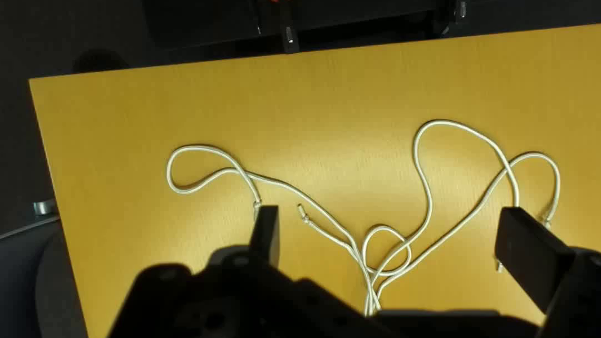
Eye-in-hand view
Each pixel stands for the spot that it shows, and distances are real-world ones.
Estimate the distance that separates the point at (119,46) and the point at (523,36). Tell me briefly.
Just about 135.6 cm.
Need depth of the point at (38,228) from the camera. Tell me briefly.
It's roughly 62.8 cm from the lens.
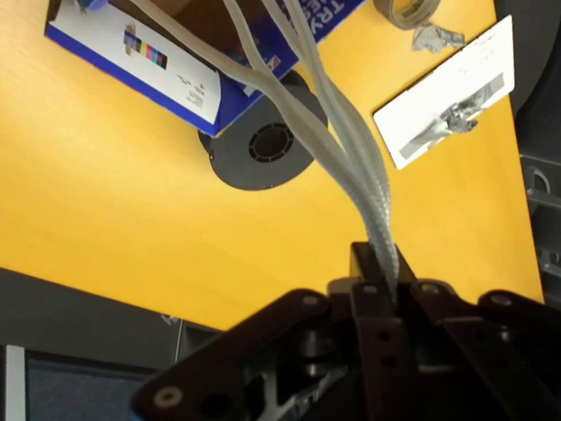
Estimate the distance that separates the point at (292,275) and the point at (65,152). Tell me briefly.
Just about 68.0 cm.
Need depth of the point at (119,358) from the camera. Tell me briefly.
It's roughly 300.0 cm from the lens.
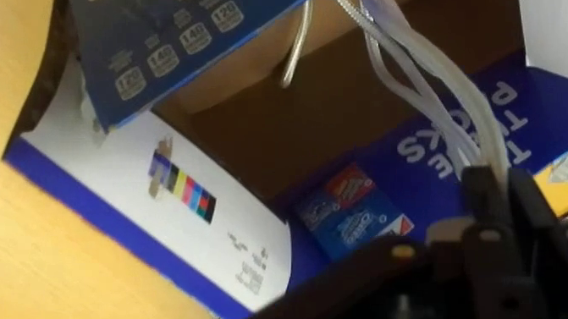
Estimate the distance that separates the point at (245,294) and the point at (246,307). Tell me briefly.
Just about 0.6 cm.
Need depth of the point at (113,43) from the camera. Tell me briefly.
It's roughly 24.8 cm from the lens.
